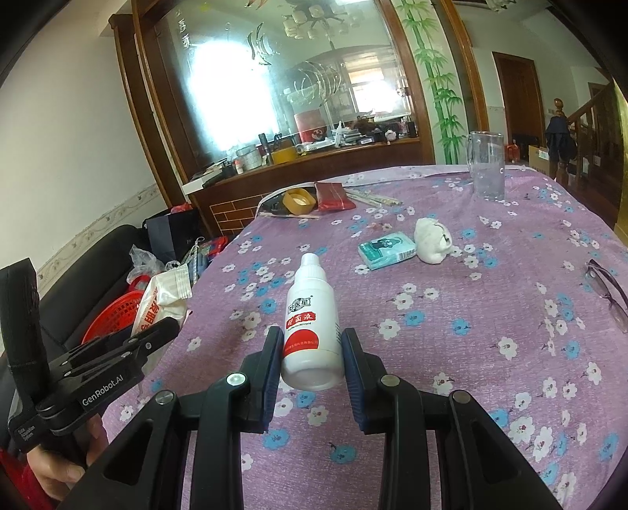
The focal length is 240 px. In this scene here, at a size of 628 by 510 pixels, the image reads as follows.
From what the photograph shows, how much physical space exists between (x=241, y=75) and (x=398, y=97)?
2.522 ft

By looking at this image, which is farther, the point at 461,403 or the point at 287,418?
the point at 287,418

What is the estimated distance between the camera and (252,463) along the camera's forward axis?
0.152m

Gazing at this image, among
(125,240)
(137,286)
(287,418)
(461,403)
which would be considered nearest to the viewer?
(461,403)

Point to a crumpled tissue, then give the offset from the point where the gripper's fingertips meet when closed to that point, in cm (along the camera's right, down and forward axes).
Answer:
[432,239], offset (16.3, -7.9, 16.2)

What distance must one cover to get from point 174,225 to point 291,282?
3.416 ft

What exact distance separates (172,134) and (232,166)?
47.7 cm

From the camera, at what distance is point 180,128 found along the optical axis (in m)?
1.075

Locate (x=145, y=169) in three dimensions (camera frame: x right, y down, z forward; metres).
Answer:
(-1.199, -0.743, 1.343)

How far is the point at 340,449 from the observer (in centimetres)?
15.1

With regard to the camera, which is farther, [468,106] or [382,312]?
[468,106]

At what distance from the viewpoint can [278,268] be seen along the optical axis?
15.76 inches

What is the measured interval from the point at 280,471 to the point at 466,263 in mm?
326

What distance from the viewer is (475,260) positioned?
28.0 centimetres

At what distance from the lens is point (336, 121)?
0.911 metres

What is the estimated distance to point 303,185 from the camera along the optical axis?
664mm

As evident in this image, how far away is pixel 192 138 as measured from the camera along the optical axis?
1163 mm

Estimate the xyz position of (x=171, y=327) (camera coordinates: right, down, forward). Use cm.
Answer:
(-11.5, 4.7, 17.2)

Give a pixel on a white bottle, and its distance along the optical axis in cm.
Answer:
(312, 329), 11.0 cm
